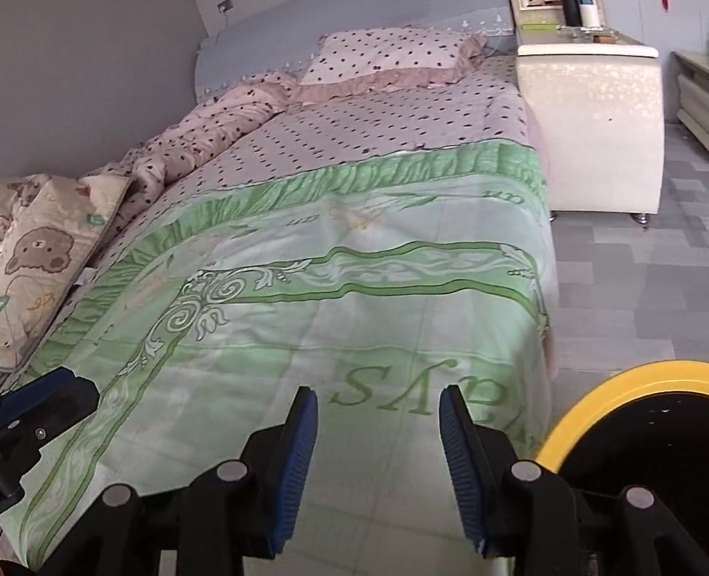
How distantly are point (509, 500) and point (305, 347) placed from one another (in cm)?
38.6

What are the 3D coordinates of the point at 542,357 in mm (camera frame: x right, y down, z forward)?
(221, 82, 423)

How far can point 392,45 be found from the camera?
4.827ft

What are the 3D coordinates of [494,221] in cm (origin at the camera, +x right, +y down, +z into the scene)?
(19.1, -9.2, 51.1)

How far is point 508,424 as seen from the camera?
12.44 inches

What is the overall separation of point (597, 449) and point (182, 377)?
1.611ft

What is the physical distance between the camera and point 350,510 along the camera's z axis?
0.275 m

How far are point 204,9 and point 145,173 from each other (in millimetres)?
1916

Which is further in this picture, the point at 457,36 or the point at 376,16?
the point at 376,16

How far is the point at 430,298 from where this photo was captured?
432 millimetres

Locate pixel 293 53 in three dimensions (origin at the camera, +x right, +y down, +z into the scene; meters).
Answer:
(-0.356, -1.304, 1.900)

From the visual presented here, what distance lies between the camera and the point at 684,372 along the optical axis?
0.236 m

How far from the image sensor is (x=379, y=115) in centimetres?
125.0

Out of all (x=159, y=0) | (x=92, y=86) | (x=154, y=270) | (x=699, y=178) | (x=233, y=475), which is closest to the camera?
(x=233, y=475)

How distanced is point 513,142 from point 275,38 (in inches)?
73.44

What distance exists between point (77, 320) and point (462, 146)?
0.927 metres

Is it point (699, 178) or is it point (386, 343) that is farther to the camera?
point (699, 178)

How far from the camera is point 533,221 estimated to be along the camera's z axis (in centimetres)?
53.6

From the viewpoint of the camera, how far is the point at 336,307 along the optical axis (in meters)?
0.484

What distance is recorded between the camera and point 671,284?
33.83 inches

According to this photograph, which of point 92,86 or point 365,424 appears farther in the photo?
point 92,86

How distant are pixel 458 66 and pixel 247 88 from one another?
990mm

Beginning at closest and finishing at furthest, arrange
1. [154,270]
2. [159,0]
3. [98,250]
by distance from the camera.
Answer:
[154,270] < [98,250] < [159,0]
